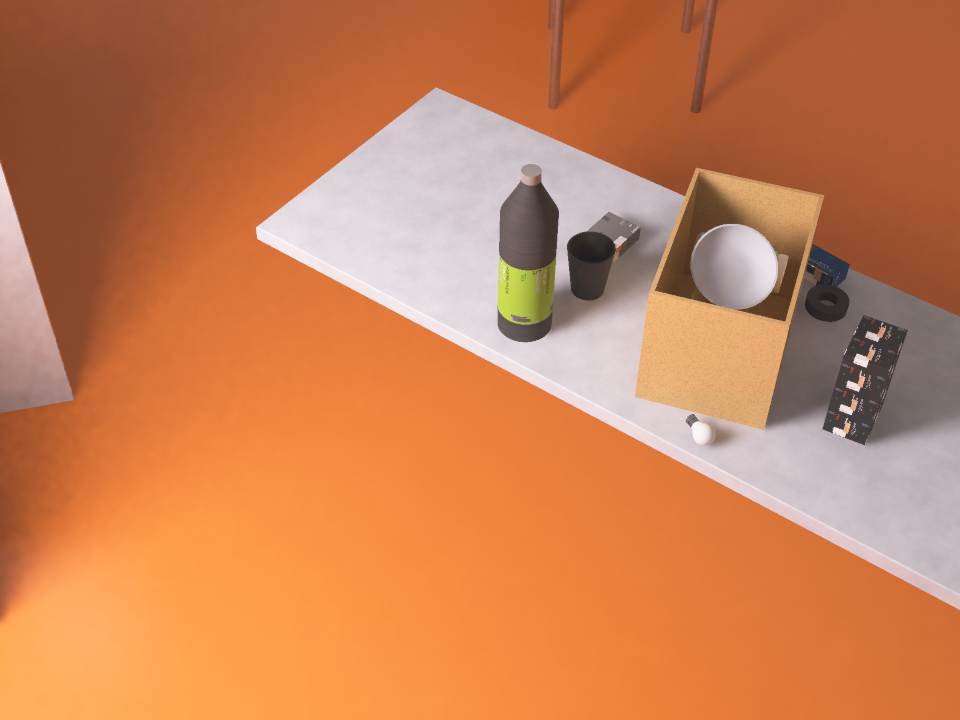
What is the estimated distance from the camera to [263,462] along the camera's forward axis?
9.137 feet

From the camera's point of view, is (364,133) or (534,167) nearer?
(534,167)

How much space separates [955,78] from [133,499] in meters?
2.48

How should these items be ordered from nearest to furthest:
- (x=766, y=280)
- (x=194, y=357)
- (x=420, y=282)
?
(x=766, y=280) < (x=420, y=282) < (x=194, y=357)

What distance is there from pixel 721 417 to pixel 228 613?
103.6cm

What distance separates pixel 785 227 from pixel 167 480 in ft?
4.42

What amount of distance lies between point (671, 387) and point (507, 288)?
0.960ft

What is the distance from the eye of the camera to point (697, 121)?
3.60m

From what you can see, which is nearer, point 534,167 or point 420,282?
point 534,167

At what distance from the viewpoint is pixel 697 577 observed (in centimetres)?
259.9

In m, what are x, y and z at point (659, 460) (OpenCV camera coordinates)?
(0.369, 0.206, 2.797)

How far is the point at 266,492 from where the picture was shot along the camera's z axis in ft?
8.96

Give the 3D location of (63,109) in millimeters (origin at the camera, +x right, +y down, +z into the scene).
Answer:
(-1104, -664, 3610)

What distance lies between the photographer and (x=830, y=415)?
2.02 m

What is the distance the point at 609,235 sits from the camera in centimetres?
230.2

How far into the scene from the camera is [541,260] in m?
2.04

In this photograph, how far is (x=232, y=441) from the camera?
2.82 meters

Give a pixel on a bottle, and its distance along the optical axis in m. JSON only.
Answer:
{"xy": [527, 259], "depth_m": 2.036}
